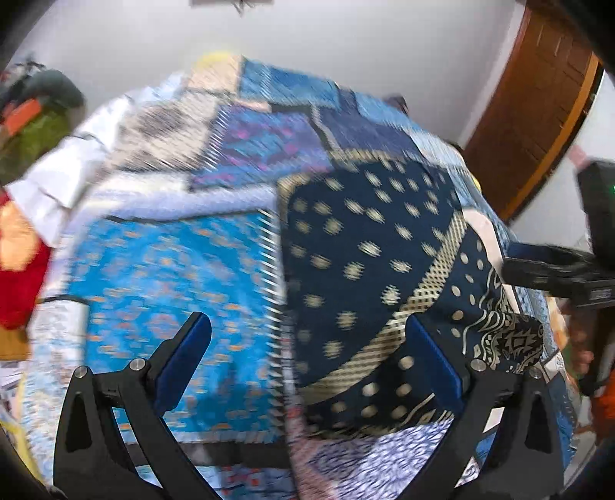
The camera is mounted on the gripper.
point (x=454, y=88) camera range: 128.5 centimeters
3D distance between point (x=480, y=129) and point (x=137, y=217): 242.0 centimeters
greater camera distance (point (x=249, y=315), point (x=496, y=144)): Point (x=496, y=144)
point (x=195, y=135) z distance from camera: 34.8 centimeters
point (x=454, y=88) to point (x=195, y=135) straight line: 197.7 centimeters
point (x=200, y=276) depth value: 24.4 centimeters
